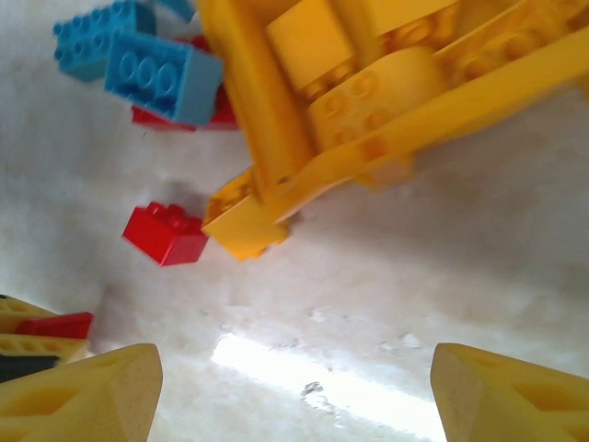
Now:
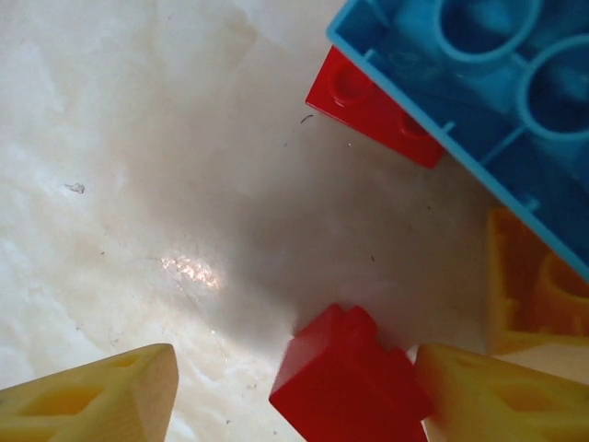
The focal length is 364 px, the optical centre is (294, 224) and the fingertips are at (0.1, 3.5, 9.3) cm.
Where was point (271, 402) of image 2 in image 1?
[125, 236]
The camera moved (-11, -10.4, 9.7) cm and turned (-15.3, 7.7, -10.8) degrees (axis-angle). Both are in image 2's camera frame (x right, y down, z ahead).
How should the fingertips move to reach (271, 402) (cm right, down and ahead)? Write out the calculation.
Match in image 1: (125, 236)
Lens distortion: small
Corrected for the turn = (125, 236) rotated by (15.3, -7.7, 10.8) degrees = (63, 93)
Shift in y = 93 - 402 = -309 px
Pixels from centre = 93 - 224 = -131 px
Depth = (focal length * move down - pixels from centre * move ahead) / shift = (364 * (-10.4) - (-131) * 9.7) / (-309) = (-3785.6 - (-1270.7)) / (-309) = -2514.9 / (-309) = 8.1 cm
Right of the camera = (x - centre x) * depth / focal length = (271 - 294) * 8.1 / 364 = -0.5 cm
Down from the camera = (y - centre y) * depth / focal length = (402 - 224) * 8.1 / 364 = 4.0 cm
From the fingertips = (right, down, depth) - fingertips = (-0.5, 4.0, 8.1) - (0.1, 3.5, 9.3) = (-0.6, 0.5, -1.2) cm
Would the fingertips close on that exact spot? yes
